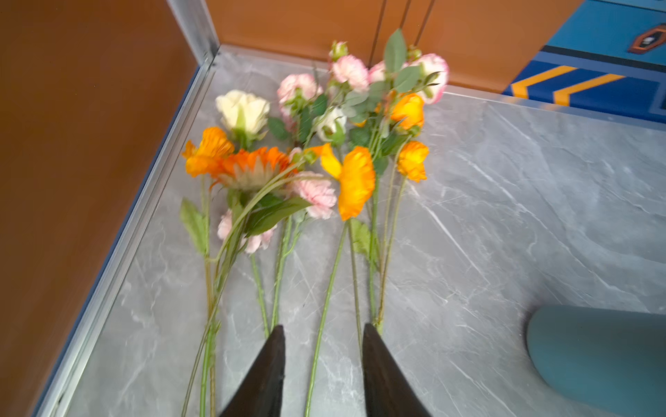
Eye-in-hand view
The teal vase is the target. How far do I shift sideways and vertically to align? 268 millimeters right and 134 millimeters down should do it.
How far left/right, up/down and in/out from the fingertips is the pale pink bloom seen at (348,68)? Travel 41 millimeters right, 101 millimeters up and 348 millimeters forward.
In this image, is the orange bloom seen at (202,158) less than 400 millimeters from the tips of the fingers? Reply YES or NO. YES
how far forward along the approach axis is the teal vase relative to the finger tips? About 78 millimeters, forward only.
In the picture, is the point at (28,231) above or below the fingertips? The point at (28,231) appears above the fingertips in the picture.
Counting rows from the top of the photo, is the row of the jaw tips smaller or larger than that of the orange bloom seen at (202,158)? The row number is larger for the jaw tips.
